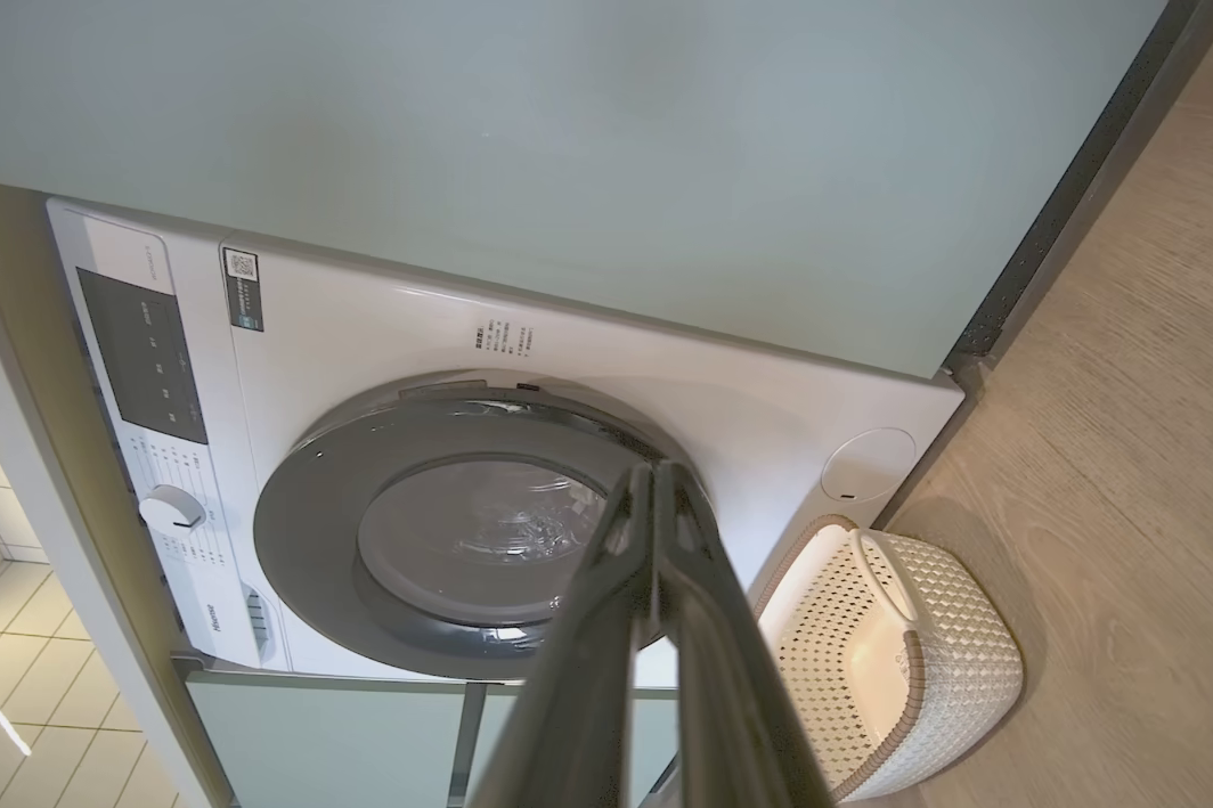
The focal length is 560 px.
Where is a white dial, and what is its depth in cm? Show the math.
Position in the image: (172, 509)
Edges: (150, 491), (191, 531)
Span in pixels = √((191 − 150)² + (531 − 491)²) = 57 px
Physical span ≈ 5.4 cm
Depth = focal length × physical span / span in pixels = 560 × 5.4 / 57 = 53.1 cm
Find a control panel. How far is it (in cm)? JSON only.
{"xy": [145, 353], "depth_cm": 44.2}
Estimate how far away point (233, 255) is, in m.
0.407
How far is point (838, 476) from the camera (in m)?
0.634
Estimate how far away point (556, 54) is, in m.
0.367
